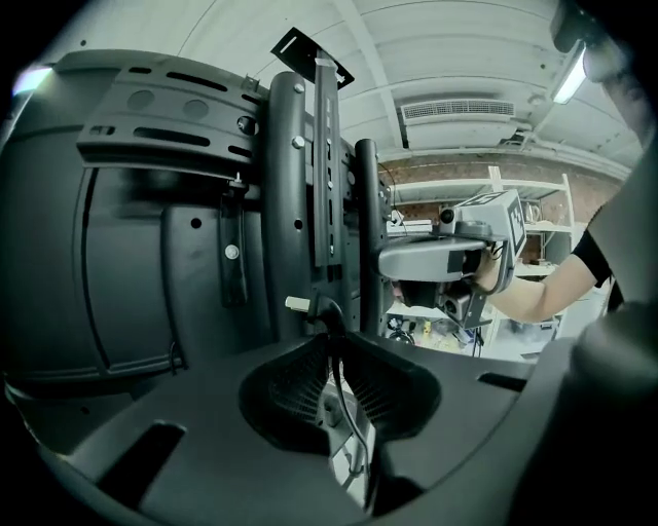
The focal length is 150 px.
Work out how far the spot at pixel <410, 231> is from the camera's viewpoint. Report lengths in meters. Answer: 1.511
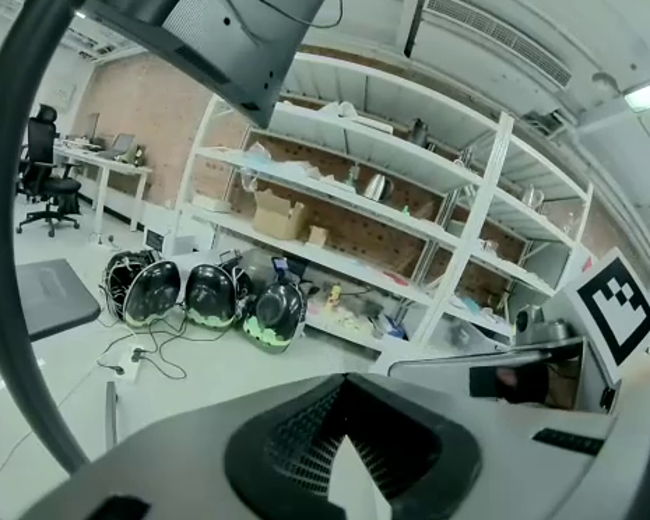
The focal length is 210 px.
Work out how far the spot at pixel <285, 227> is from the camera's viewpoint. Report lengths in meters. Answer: 1.308
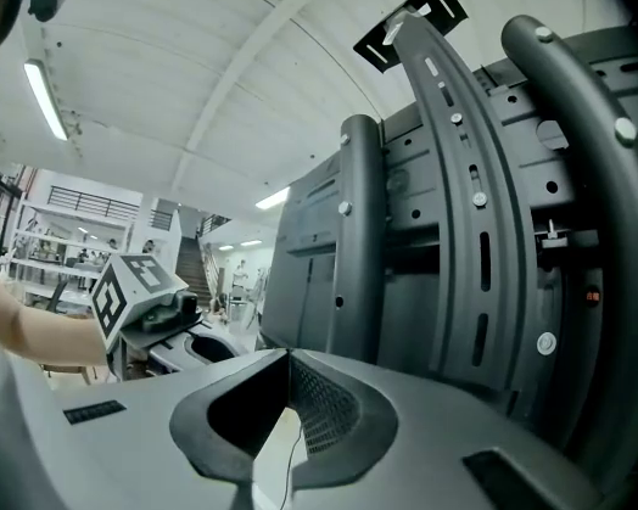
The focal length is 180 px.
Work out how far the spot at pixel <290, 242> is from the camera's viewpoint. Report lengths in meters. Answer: 0.370
